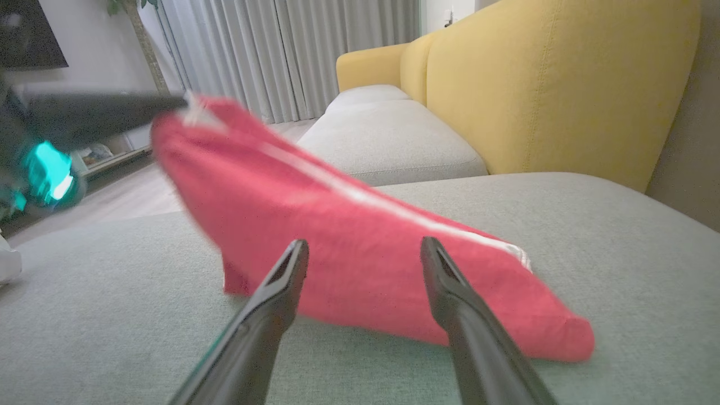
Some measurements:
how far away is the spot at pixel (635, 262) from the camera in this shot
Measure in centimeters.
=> 24.5
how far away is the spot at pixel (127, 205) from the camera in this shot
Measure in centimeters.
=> 164.4
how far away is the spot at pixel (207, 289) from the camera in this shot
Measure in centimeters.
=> 28.6
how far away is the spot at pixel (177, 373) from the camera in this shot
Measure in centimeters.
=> 20.6
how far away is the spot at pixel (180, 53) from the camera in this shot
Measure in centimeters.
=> 324.1
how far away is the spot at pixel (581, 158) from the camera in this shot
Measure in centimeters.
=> 53.9
